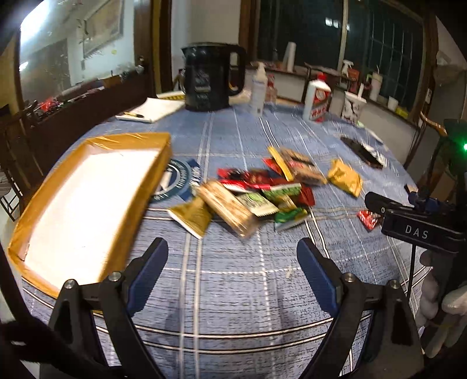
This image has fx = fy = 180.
Q: Which one is farther, camera-wise: the pen at pixel x=133, y=115 or point x=339, y=297?
A: The pen at pixel x=133, y=115.
Q: Which one is farther, camera-wise: the black kettle at pixel x=213, y=79 or the gold-rimmed tray at pixel x=88, y=201?
A: The black kettle.
Q: Which one is farther, camera-wise: the red-and-white bottle at pixel x=317, y=99 or point x=270, y=253?
A: The red-and-white bottle at pixel x=317, y=99.
Q: Which one is farther, camera-wise: the white pump bottle at pixel x=258, y=88 or point x=142, y=59?
A: Point x=142, y=59.
Q: Which one is farther, camera-wise: point x=255, y=120 or point x=295, y=71?
A: Point x=295, y=71.
Q: Which one is farther, camera-wise: point x=288, y=307 or point x=335, y=210?
A: Point x=335, y=210.
